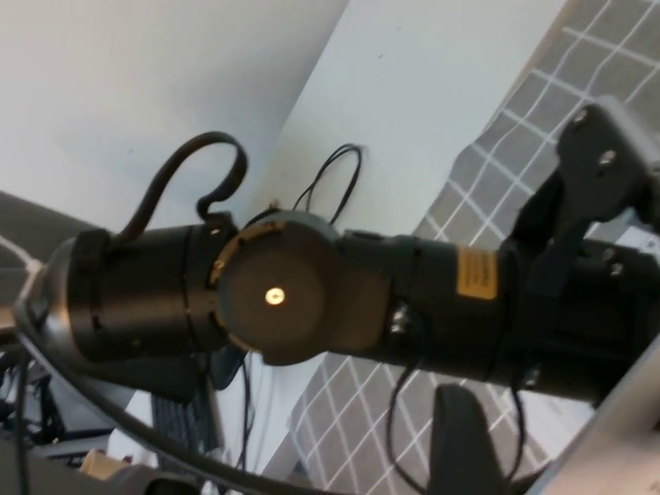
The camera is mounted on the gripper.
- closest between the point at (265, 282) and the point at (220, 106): The point at (265, 282)
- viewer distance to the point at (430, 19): 777 millimetres
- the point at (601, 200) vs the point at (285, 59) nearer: The point at (601, 200)
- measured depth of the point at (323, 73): 1084 millimetres
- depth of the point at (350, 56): 996 millimetres
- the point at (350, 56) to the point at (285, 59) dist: 383 millimetres
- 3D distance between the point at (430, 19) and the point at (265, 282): 637 millimetres
